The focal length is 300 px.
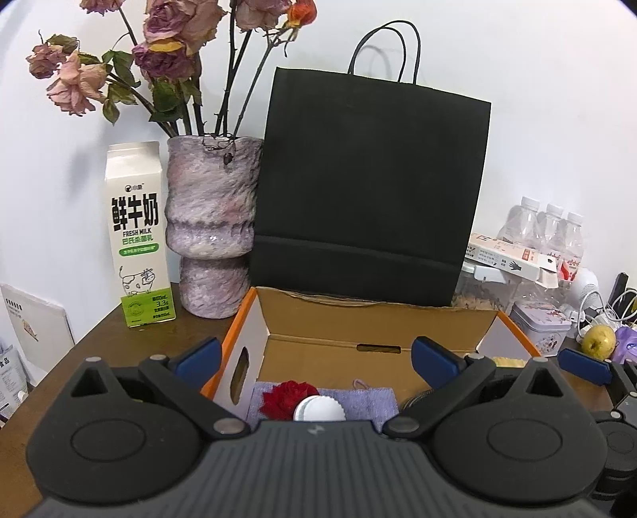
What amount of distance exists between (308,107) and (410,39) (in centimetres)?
22.7

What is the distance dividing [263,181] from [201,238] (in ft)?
0.326

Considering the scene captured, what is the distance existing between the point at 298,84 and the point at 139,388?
31.8cm

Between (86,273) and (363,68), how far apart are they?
0.666 meters

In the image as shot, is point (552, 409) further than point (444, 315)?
No

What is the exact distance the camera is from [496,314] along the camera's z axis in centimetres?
34.7

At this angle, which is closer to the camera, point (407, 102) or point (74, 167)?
point (407, 102)

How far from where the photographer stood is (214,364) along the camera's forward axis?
123mm

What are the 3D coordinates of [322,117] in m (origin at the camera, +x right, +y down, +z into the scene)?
(0.006, -0.161, 0.295)

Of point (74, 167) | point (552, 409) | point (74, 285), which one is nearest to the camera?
point (552, 409)

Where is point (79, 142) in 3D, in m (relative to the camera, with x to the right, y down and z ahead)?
(-0.470, -0.245, 0.407)

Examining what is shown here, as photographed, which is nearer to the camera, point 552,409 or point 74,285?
point 552,409

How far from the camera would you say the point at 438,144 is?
287 mm

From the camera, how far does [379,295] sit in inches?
13.98

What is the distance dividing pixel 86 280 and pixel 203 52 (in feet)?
1.723

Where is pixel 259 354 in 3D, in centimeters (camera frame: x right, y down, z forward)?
(-6.3, 9.8, 31.5)

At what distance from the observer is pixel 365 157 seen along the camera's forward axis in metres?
0.305

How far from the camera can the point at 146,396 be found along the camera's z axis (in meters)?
0.079

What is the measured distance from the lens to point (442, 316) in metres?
0.350

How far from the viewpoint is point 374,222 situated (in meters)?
0.328

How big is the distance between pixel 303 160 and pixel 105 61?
0.945ft

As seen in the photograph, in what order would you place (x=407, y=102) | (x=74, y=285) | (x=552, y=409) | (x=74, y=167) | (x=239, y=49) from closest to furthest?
(x=552, y=409)
(x=239, y=49)
(x=407, y=102)
(x=74, y=167)
(x=74, y=285)

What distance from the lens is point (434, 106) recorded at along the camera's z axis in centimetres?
27.4
